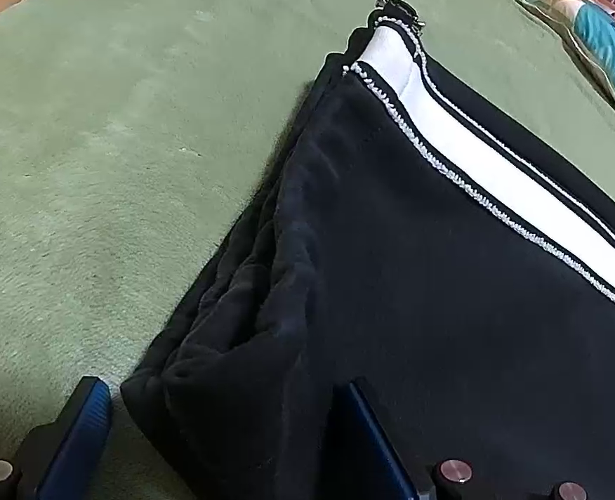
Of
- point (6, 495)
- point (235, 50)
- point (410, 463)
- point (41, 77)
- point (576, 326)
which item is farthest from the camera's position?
point (235, 50)

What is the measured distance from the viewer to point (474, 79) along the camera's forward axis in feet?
1.053

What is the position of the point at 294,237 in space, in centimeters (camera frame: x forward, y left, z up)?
(13.1, 0.4, 0.4)

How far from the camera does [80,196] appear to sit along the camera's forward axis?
128 mm

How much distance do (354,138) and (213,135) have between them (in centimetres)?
5.7

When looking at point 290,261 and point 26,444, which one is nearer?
point 26,444

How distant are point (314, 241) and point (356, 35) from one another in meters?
0.106

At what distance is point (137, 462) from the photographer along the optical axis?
0.089 m

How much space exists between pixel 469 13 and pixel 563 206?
362 millimetres

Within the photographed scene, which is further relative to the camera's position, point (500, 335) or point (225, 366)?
point (500, 335)

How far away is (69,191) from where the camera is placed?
0.416ft

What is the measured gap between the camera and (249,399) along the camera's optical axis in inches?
3.55

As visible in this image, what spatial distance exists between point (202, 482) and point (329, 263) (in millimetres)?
78

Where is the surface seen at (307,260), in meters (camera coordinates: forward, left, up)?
(0.129, 0.000, -0.003)

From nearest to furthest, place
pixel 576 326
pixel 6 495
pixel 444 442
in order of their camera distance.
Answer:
pixel 6 495, pixel 444 442, pixel 576 326

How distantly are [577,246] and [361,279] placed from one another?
0.151 metres

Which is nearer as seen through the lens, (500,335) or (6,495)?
(6,495)

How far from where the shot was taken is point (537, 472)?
0.127m

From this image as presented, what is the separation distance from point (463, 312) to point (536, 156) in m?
0.122

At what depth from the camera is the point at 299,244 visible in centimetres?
13.0

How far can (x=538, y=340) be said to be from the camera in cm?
16.3

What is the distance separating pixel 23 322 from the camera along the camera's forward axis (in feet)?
0.318

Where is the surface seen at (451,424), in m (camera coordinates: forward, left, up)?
(0.127, -0.049, -0.055)
